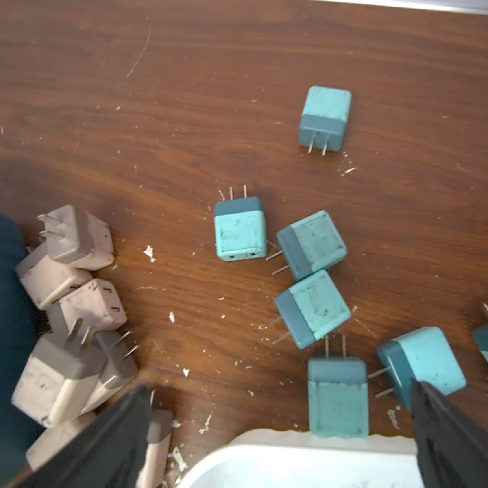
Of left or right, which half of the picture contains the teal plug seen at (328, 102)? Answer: right
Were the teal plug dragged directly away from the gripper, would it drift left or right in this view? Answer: right
